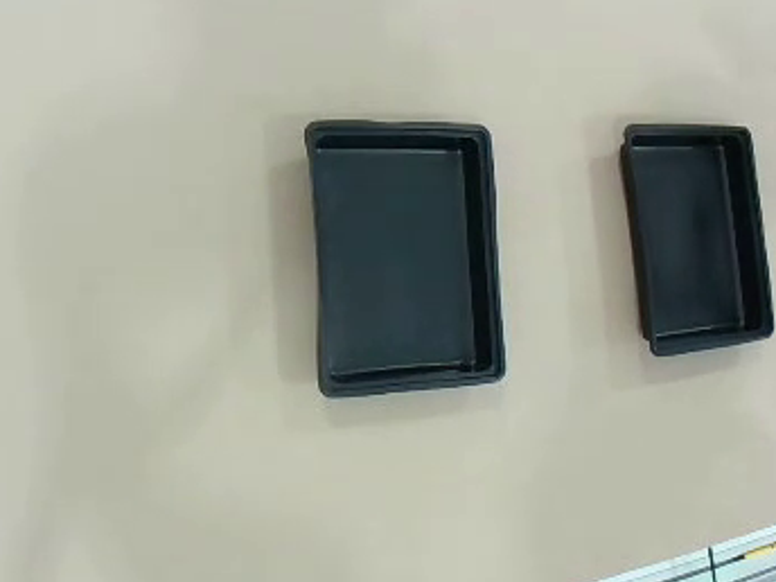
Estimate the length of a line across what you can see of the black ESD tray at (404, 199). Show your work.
Physical size ≈ 19.0 cm
Opposite edges: (399, 125), (412, 389)
Size in pixels = sqrt((412 - 399)^2 + (389 - 125)^2) = 264 px
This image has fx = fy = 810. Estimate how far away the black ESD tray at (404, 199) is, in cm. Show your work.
Distance from the camera = focal length * physical size / size in pixels = 810 * 19.0 / 264 = 58.3 cm
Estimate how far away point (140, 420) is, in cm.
53.5
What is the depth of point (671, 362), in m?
0.675
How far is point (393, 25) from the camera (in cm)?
57.4
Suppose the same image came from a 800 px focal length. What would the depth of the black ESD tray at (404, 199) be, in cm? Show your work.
Distance from the camera = focal length * physical size / size in pixels = 800 * 19.0 / 264 = 57.6 cm
